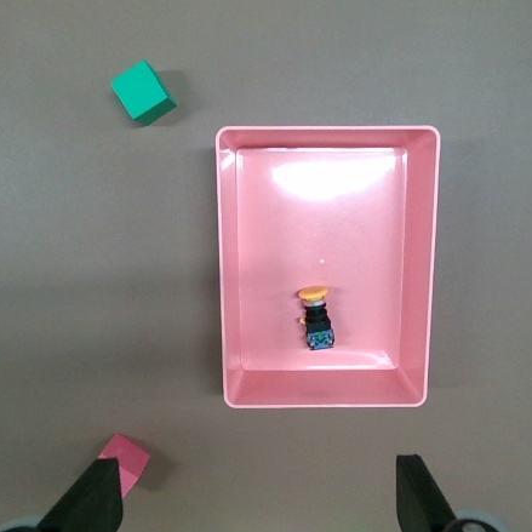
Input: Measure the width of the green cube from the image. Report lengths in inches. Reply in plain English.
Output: That'd be about 2.0 inches.
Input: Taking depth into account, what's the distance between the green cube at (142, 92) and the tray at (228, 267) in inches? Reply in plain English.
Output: I get 8.8 inches.
